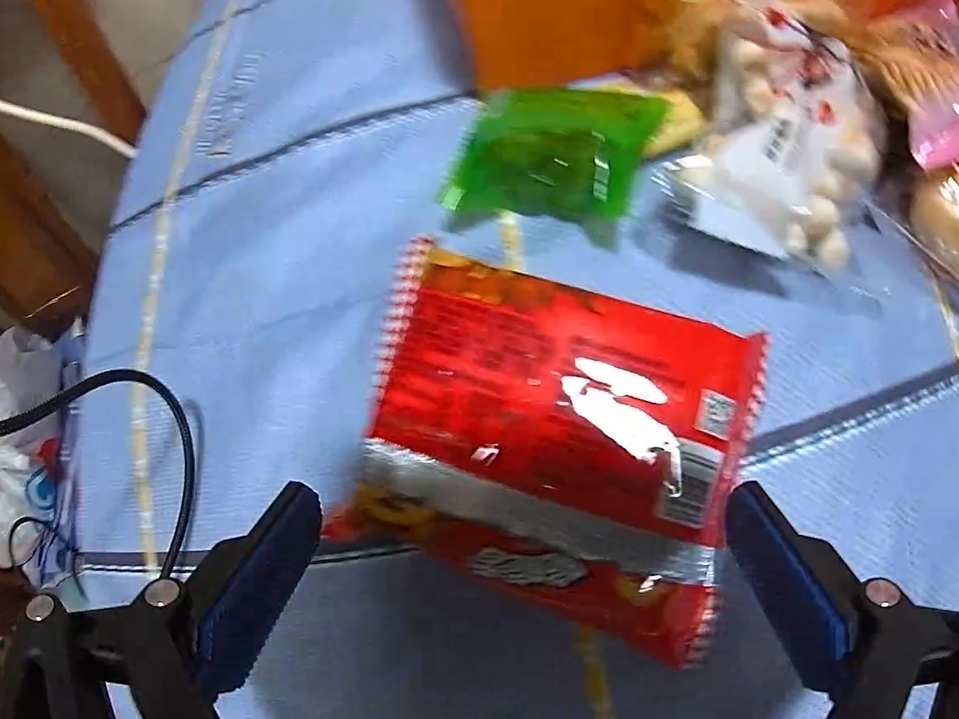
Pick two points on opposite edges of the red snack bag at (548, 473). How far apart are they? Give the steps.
Actual size ≈ 8.0 cm
Edge pixels: (514, 592), (600, 296)
Apparent size = √((600 − 514)² + (592 − 296)²) = 308 px
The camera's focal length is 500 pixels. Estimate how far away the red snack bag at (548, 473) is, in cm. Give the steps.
Depth = focal length × actual size ÷ apparent size = 500 × 8.0 ÷ 308 = 13.0 cm
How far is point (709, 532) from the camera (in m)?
0.113
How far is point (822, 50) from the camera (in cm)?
12.6
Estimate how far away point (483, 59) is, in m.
0.163
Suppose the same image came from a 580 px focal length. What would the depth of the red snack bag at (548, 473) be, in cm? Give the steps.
Depth = focal length × actual size ÷ apparent size = 580 × 8.0 ÷ 308 = 15.1 cm
